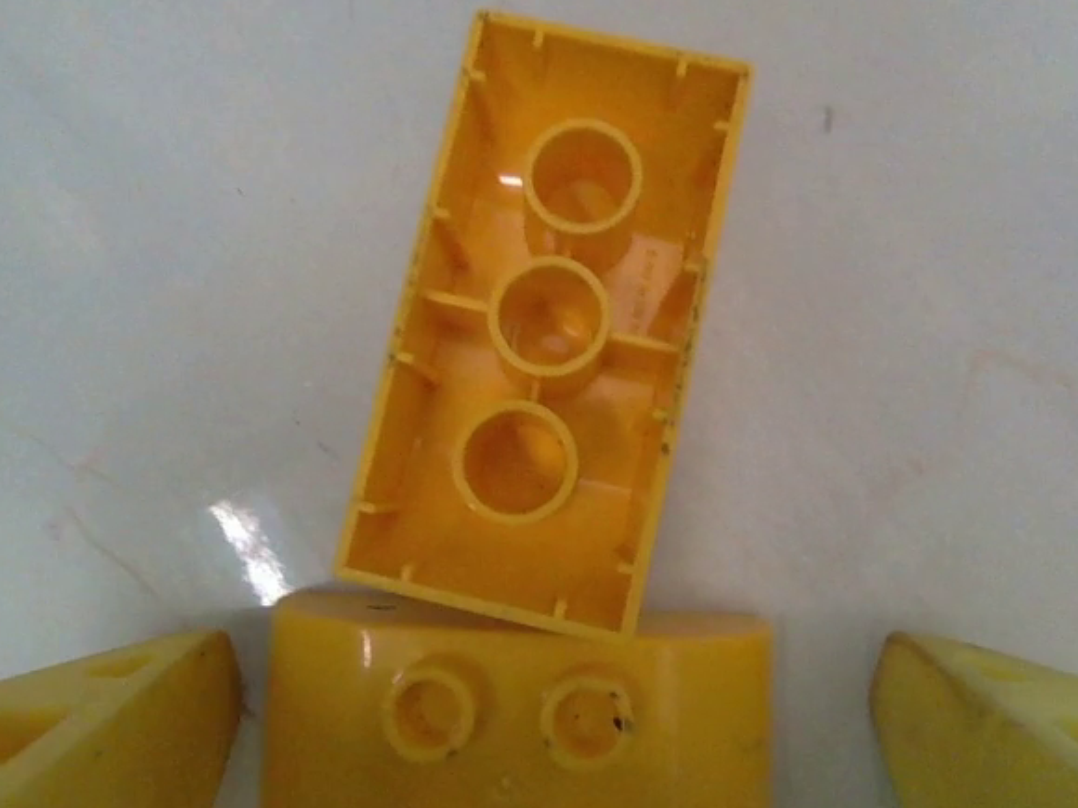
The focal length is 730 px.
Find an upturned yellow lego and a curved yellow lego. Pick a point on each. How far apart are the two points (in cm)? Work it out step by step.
Upturned yellow lego: pixel (547, 320), depth ≈ 9.0 cm
Curved yellow lego: pixel (513, 738), depth ≈ 7.6 cm
Gap across the image ≈ 4.5 cm
Depth gap = 9.0 - 7.6 = 1.4 cm
Straight-line distance = √(gap across the image² + depth gap²) = √(4.5² + 1.4²) = 4.7 cm
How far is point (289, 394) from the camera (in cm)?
10.0
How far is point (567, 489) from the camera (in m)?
0.076
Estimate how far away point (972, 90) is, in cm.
10.2
